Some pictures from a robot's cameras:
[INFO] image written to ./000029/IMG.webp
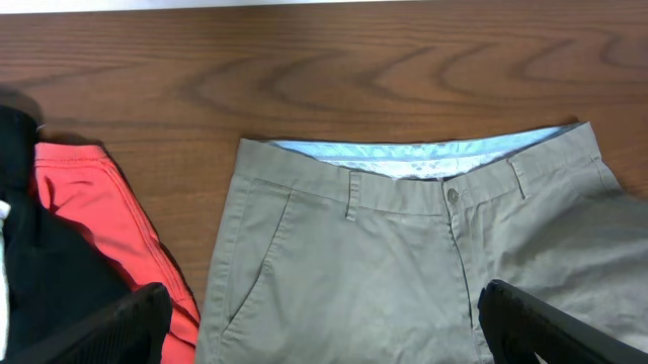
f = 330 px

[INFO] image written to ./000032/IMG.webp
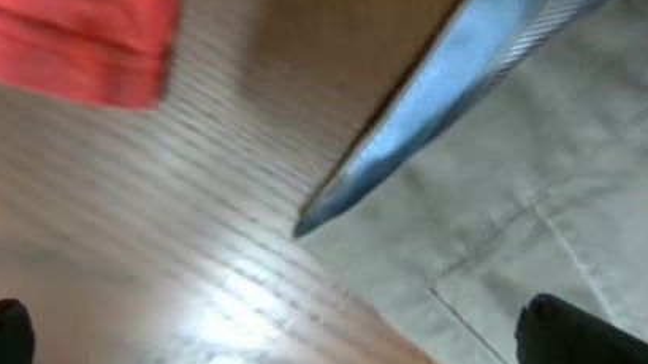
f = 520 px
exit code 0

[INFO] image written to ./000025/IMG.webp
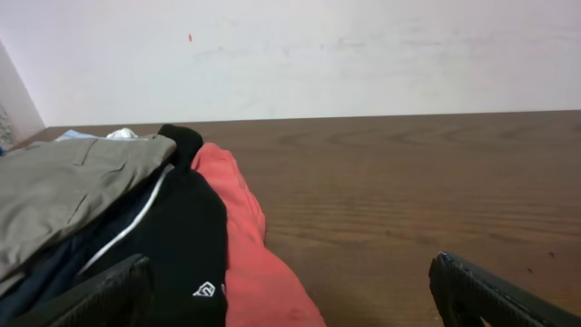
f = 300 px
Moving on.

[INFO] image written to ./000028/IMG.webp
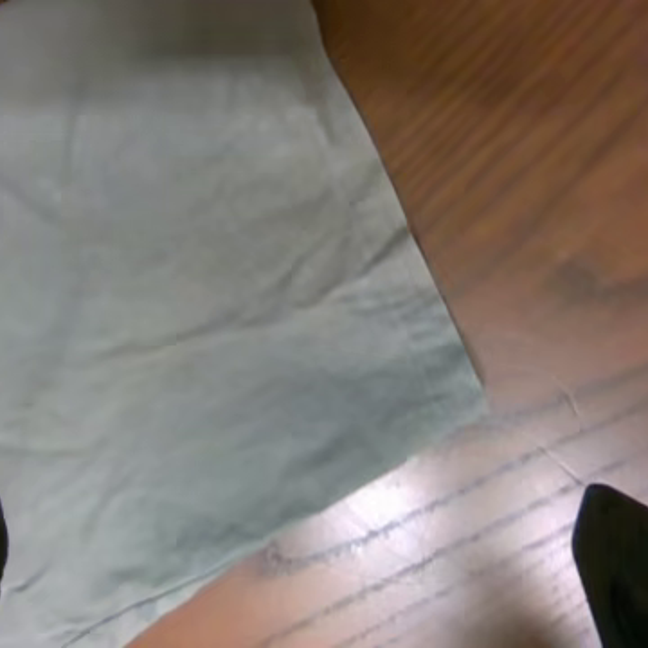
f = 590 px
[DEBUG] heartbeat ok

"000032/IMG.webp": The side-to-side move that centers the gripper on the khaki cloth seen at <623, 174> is 11.0 centimetres to the right.
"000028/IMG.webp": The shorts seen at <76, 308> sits 17.8 centimetres from the gripper's fingertips.
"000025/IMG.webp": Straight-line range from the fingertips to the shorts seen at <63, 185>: 36.4 centimetres.
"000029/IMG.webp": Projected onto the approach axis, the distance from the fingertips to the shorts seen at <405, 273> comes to 20.1 centimetres.
